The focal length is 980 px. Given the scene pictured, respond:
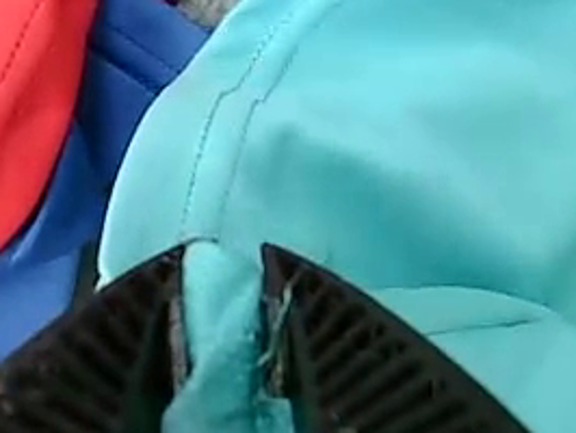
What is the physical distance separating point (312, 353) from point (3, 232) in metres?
0.114

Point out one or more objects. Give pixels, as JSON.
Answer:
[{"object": "teal shirt", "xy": [473, 35]}]

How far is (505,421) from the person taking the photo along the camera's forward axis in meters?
0.098

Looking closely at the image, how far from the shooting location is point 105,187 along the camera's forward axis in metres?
0.233

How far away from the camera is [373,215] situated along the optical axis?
0.198 m

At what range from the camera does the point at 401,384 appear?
0.343 ft

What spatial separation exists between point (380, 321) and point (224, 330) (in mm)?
22

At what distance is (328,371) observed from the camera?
0.357ft

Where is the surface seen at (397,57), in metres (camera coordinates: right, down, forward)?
(0.023, -0.033, 0.205)

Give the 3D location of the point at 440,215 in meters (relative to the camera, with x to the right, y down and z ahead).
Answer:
(0.032, 0.000, 0.205)

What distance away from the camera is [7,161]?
0.662 feet

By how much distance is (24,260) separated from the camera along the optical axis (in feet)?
0.713

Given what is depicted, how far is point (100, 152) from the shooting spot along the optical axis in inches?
9.06
